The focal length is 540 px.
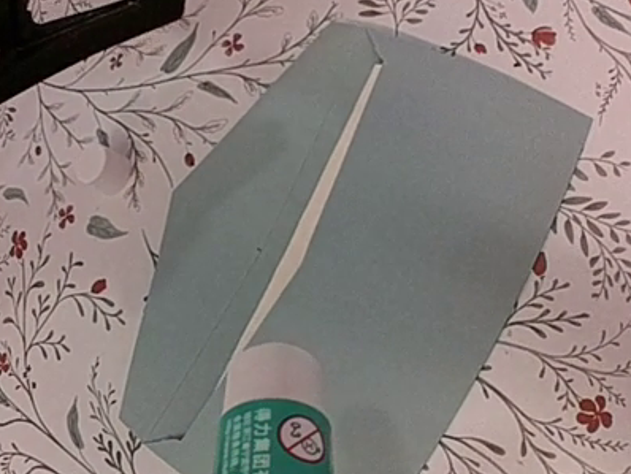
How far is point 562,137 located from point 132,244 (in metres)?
0.215

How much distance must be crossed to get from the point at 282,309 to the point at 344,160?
2.81 inches

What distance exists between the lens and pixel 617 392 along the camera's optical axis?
0.178 meters

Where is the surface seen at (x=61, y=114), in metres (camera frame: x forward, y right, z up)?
(0.321, -0.166, 0.081)

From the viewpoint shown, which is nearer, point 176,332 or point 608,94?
point 608,94

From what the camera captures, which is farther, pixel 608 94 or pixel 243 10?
pixel 243 10

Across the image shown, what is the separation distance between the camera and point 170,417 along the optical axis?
0.791 ft

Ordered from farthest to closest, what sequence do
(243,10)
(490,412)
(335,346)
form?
1. (243,10)
2. (335,346)
3. (490,412)

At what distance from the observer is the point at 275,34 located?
0.892 ft

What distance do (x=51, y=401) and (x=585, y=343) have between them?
0.269 meters

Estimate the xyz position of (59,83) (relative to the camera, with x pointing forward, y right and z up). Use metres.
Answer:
(0.331, -0.174, 0.106)

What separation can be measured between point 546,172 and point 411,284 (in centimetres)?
7.2

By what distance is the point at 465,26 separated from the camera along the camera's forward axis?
23.4cm

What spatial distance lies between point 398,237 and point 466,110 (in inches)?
2.48

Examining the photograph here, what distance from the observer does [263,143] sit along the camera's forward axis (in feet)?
0.840

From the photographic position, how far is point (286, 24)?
271mm

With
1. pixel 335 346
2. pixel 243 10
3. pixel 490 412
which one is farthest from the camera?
pixel 243 10

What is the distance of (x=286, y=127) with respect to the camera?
25.4 cm

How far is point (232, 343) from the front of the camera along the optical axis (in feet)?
0.782

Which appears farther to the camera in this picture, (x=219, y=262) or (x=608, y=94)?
(x=219, y=262)

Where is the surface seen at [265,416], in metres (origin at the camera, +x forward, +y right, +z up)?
(0.093, -0.009, -0.032)

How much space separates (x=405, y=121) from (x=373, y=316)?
0.282 feet

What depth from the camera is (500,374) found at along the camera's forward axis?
19.6 centimetres
